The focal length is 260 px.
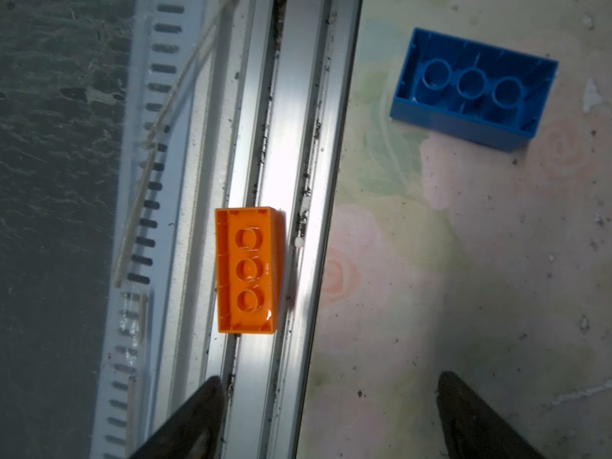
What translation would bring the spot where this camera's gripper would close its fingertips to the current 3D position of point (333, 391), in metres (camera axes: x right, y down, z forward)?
(0.009, 0.034, 0.054)

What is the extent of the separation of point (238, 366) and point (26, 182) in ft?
0.58

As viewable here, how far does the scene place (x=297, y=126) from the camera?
15.2 cm

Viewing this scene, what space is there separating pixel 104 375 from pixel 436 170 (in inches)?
9.19

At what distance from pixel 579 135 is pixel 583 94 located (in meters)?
0.02

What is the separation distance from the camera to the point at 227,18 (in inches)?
6.24

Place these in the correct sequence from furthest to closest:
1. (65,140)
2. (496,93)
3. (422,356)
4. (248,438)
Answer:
(65,140), (248,438), (422,356), (496,93)

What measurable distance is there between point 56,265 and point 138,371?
8.3cm

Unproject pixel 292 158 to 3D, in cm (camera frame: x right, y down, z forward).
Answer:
(-0.7, -3.8, 15.3)

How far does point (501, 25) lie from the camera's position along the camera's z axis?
13.0 cm

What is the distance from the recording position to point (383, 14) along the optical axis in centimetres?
14.3

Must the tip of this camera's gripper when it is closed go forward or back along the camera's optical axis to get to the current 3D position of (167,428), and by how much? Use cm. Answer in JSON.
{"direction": "back", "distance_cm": 2.2}

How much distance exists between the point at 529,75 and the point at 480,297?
0.10 m

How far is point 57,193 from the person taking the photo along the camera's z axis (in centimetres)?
18.0

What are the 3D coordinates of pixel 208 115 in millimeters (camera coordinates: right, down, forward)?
(-56, -63, 161)

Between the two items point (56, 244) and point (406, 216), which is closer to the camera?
point (406, 216)

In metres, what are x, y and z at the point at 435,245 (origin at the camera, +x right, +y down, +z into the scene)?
(0.071, 0.008, 0.135)

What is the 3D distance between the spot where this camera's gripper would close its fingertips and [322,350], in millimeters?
57

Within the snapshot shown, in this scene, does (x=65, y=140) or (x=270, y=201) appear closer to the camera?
(x=270, y=201)

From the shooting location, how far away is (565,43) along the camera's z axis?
0.405 feet

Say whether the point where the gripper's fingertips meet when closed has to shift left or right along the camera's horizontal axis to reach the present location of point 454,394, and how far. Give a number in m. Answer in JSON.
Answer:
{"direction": "right", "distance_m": 0.040}

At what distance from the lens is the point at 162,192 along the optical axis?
0.17 metres

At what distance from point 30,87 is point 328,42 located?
191 millimetres

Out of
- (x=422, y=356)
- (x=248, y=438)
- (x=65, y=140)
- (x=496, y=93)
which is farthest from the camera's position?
(x=65, y=140)

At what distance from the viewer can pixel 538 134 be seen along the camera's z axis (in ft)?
0.41

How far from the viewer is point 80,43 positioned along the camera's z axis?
0.581 feet

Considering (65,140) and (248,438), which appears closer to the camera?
(248,438)
